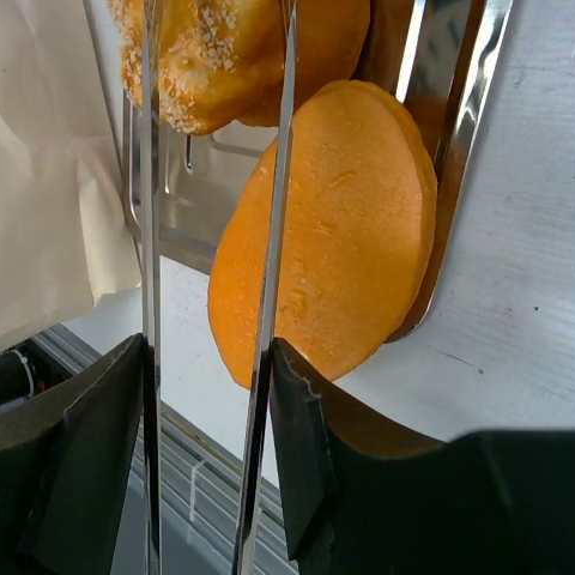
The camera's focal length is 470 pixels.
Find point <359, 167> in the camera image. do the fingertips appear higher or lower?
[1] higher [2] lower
[2] lower
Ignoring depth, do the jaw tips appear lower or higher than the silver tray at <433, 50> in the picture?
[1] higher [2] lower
[2] lower
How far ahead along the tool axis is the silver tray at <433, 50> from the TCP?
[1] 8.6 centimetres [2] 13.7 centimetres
[2] 13.7 centimetres
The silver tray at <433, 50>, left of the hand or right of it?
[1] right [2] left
[1] right
